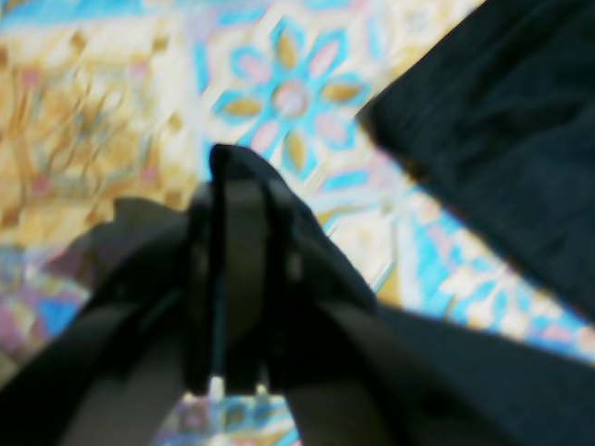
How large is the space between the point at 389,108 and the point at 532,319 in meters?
0.114

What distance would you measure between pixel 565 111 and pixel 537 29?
4.0 cm

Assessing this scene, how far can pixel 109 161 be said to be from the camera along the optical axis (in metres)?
0.201

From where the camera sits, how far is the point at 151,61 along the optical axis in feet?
0.688

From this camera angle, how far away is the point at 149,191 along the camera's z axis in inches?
7.99

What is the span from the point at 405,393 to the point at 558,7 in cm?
24.9

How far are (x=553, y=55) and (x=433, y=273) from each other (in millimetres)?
118

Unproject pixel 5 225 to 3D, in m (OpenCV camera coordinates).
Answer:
(-0.118, 0.001, 0.189)

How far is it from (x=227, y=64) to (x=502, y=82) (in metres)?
0.126

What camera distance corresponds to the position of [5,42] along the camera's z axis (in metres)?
0.198

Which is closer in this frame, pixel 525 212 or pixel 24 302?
pixel 24 302

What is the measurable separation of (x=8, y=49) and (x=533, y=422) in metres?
0.271

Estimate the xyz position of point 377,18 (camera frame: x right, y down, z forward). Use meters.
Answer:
(0.035, -0.092, 0.234)

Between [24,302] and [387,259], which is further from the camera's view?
[387,259]

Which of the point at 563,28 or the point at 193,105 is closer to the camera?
the point at 193,105

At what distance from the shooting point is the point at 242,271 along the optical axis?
3.70 inches

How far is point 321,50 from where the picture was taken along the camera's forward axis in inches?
8.93

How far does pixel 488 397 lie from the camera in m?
0.219

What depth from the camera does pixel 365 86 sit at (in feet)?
0.753

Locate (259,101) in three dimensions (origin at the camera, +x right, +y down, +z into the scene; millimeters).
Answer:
(-17, -52, 218)

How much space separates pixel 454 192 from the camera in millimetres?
231
